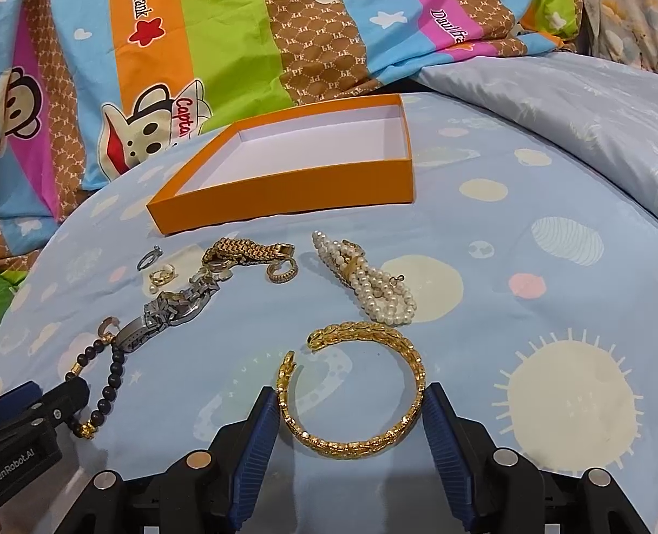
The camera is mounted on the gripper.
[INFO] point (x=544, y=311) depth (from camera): 13.1 cm.
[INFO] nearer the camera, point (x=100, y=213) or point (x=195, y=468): Point (x=195, y=468).
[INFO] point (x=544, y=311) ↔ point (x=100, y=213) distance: 47.8 cm.
